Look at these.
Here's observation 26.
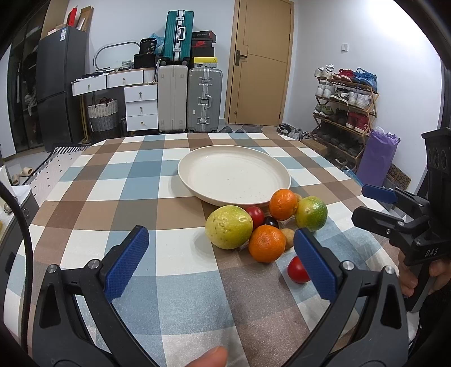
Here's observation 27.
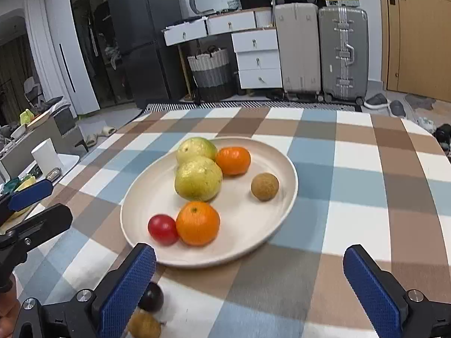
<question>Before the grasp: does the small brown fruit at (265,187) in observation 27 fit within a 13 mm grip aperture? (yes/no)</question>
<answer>No.</answer>
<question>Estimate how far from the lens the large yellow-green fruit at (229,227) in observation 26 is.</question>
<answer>Approximately 188 mm.</answer>
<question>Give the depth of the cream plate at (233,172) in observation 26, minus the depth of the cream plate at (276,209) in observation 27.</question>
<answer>145 mm.</answer>
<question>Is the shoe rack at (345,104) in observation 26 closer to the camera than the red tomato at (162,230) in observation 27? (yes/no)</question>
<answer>No.</answer>
